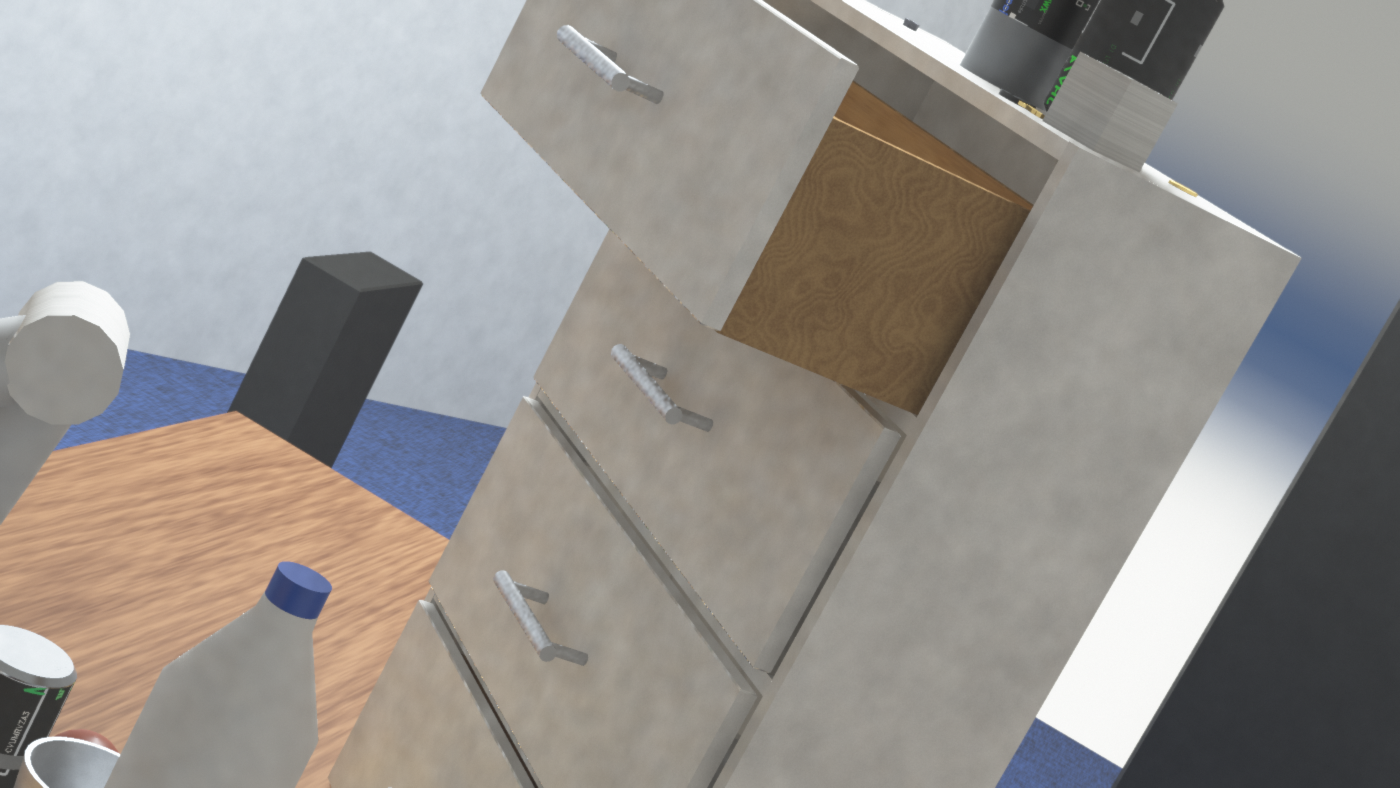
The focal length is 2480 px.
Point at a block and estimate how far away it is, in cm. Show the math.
Location: (1109, 112)
Endpoints: (1061, 86), (1157, 139)
Apparent size = √((1157 − 1061)² + (139 − 86)²) = 110 px
Physical size ≈ 6.0 cm
Distance from the camera = focal length × physical size ÷ apparent size = 2480 × 6.0 ÷ 110 = 135.3 cm
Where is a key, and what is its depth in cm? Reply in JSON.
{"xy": [1021, 103], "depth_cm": 139.7}
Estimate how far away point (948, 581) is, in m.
1.363
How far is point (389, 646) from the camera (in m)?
2.124
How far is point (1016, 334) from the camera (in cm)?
131.6
